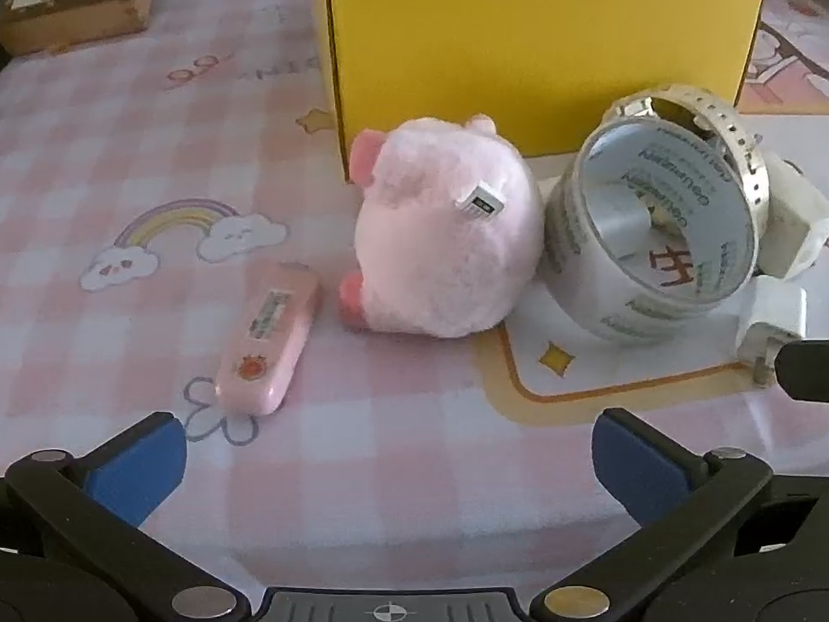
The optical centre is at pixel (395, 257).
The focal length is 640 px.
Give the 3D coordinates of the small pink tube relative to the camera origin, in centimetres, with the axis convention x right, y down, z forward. (-4.7, 3.0, 22.8)
